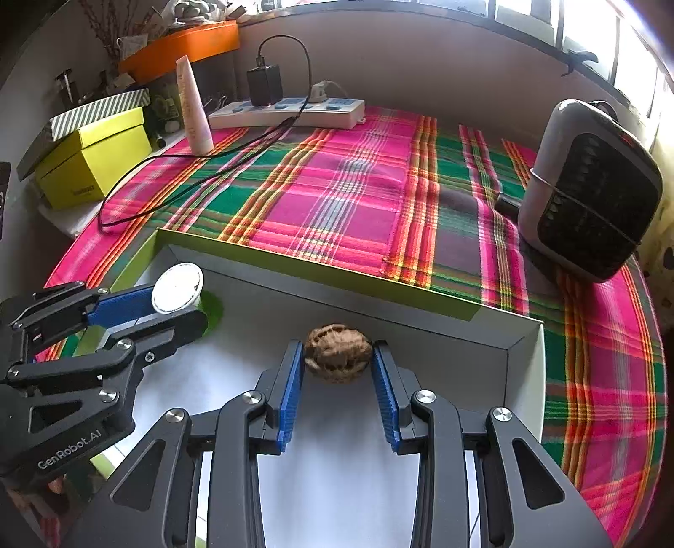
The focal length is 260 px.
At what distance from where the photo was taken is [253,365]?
128 millimetres

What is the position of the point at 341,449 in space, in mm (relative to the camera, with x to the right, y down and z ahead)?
(3, 77, 103)

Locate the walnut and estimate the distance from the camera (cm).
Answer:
[338,353], 10.5 cm

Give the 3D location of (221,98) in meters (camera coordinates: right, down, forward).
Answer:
(-0.250, -0.406, 0.423)

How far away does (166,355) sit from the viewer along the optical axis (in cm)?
9.5

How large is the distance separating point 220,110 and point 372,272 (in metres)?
0.414

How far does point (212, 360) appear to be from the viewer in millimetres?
130

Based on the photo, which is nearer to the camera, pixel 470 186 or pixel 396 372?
pixel 396 372

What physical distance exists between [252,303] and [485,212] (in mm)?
198

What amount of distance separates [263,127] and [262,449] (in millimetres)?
392

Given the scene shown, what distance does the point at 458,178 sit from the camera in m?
0.228

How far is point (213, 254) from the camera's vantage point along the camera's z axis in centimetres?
14.9

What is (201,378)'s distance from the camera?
0.124m

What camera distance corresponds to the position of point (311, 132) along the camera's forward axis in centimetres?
29.4

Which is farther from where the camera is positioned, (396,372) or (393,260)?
(393,260)

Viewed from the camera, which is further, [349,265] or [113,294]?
[349,265]

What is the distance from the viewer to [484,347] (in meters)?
0.125

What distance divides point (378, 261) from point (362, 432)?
0.105 m
